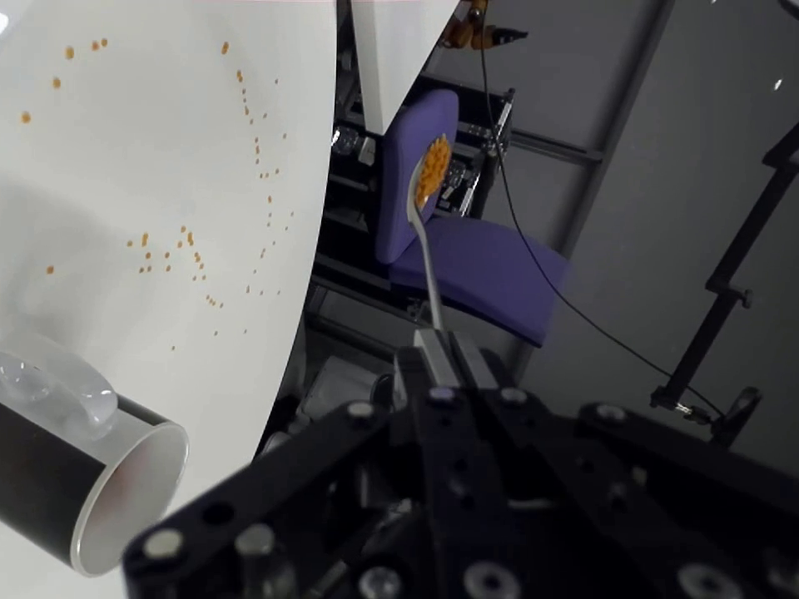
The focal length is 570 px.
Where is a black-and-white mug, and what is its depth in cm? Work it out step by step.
Location: (57, 454)
Endpoints: (11, 528), (108, 384)
Span in pixels = √((108 − 11)² + (528 − 384)²) = 174 px
Actual span ≈ 9.2 cm
Distance = focal length × actual span / span in pixels = 570 × 9.2 / 174 = 30.1 cm
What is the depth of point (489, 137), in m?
2.116
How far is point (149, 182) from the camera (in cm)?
37.8
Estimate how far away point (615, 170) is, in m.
2.893
